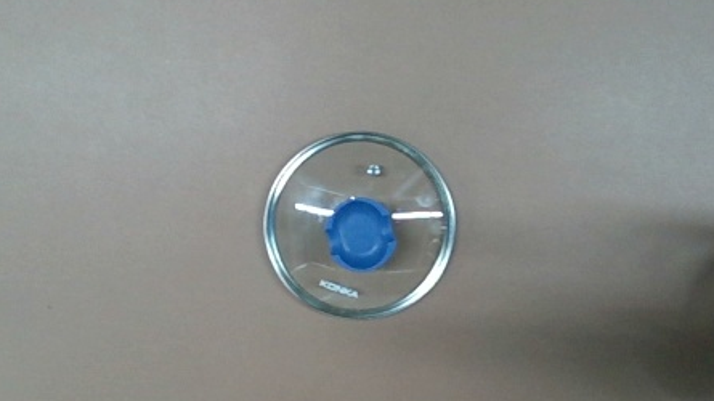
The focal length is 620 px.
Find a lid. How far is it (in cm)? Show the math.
Position in the image: (358, 217)
Edge pixels: (265, 226), (454, 226)
Size in pixels = 454 - 265 = 189 px
Actual size ≈ 17.3 cm
Distance = focal length * actual size / size in pixels = 620 * 17.3 / 189 = 56.8 cm
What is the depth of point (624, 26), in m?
0.533
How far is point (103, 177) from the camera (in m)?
0.572
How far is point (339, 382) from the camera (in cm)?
59.8
